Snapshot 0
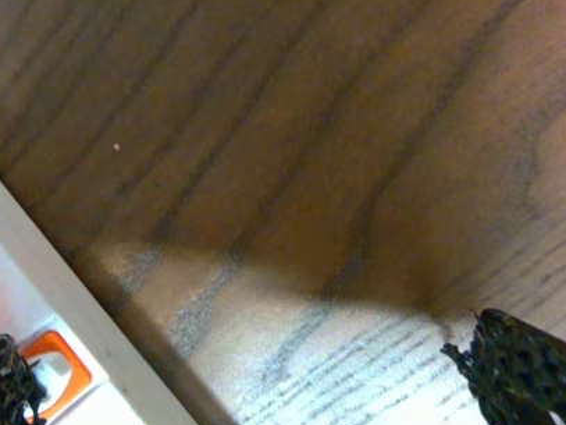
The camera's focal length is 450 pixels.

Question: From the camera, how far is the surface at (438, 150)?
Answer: 10.7 cm

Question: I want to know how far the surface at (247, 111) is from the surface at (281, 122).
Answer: 0.8 cm

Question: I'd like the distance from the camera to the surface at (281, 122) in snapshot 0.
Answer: 10.7 cm

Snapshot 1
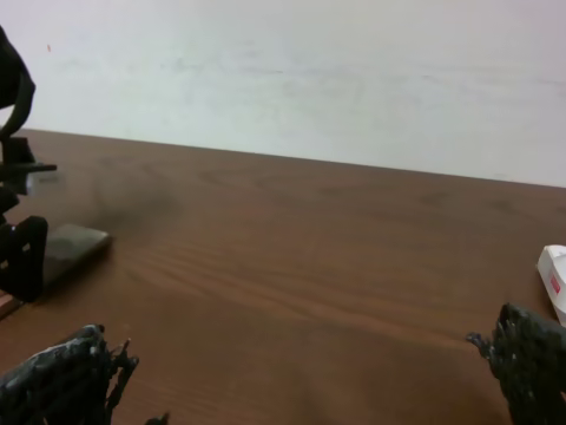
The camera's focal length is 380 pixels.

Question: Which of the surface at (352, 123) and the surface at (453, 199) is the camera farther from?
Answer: the surface at (352, 123)

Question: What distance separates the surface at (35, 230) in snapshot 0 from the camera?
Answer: 10.8 cm

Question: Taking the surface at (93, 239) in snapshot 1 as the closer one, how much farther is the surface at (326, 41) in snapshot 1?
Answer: 11.3 cm

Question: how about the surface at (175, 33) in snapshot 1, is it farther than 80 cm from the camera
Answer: no

